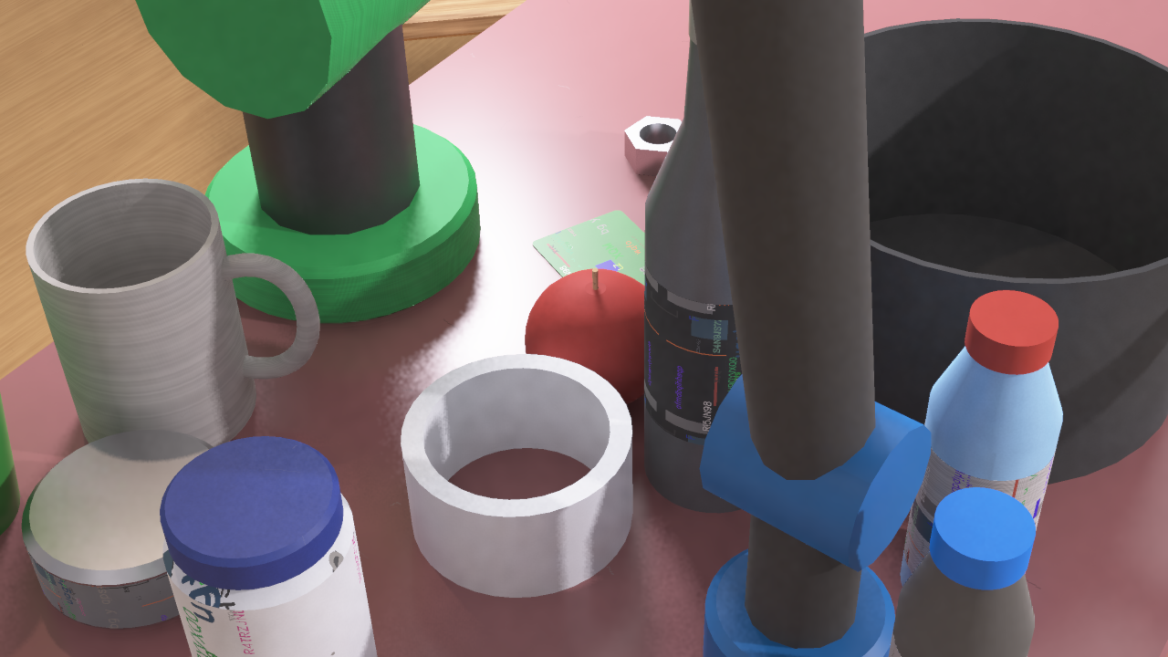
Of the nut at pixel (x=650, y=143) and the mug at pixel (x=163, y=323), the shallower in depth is the mug.
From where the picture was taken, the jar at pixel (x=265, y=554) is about 49.3 centimeters away.
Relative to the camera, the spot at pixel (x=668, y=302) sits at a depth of 59.8 centimeters.
